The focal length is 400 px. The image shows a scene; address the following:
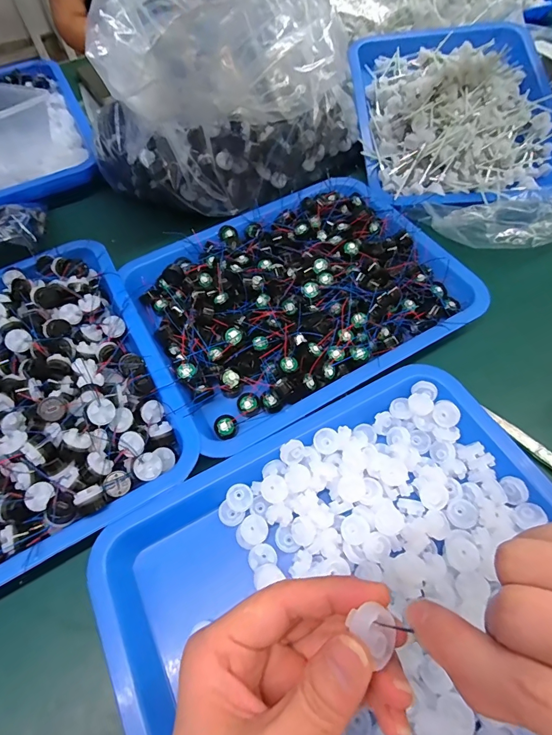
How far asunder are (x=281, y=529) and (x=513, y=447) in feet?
0.636

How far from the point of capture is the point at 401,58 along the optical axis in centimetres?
57.8

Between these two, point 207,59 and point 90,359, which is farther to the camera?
point 207,59

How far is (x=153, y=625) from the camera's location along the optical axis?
287 millimetres

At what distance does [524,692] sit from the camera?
0.110 meters

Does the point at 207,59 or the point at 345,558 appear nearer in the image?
the point at 345,558

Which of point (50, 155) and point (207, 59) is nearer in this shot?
point (207, 59)

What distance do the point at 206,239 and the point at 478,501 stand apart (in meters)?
0.372

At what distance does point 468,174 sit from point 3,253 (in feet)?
1.790

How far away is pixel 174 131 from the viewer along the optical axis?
16.89 inches

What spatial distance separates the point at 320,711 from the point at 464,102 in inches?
22.85

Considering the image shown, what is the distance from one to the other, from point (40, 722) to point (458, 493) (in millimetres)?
339

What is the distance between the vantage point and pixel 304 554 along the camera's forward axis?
293 mm

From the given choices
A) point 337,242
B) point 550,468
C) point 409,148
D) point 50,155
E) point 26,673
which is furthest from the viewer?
point 50,155

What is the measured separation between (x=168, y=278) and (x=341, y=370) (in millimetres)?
210

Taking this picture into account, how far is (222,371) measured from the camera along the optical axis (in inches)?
14.81

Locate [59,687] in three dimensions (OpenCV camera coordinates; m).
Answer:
(-0.154, 0.228, 0.282)

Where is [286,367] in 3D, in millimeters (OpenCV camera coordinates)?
(9, 0, 360)

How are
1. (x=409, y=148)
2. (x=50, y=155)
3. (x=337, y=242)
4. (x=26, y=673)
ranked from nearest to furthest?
(x=26, y=673), (x=337, y=242), (x=409, y=148), (x=50, y=155)

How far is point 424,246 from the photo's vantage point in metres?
0.426

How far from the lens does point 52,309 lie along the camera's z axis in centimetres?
40.5

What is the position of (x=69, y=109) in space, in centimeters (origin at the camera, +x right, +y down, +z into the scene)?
(-32.1, -40.2, 61.8)

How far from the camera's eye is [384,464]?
1.040ft
